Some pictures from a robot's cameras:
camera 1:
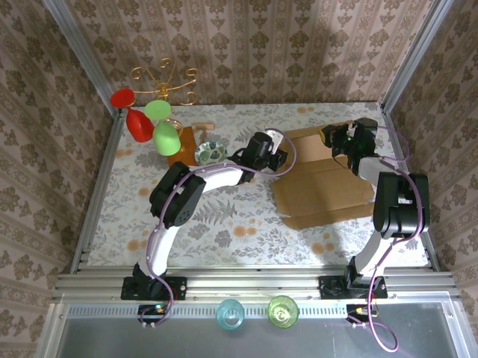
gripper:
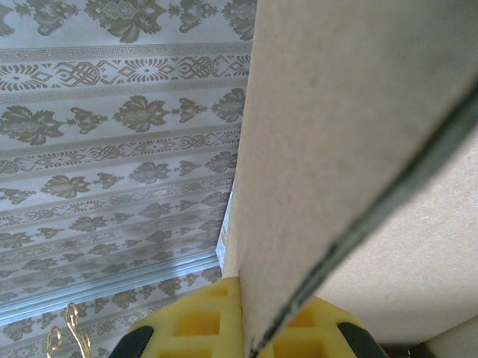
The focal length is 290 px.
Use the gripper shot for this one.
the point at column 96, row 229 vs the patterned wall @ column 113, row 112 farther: the point at column 96, row 229
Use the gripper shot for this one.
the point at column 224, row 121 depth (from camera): 464 mm
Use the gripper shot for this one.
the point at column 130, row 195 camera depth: 552 mm
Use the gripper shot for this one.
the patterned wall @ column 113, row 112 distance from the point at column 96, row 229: 334 mm
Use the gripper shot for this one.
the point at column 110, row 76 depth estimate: 338 mm
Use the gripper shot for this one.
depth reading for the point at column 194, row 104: 414 mm
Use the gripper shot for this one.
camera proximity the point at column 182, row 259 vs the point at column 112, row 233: the point at column 112, row 233
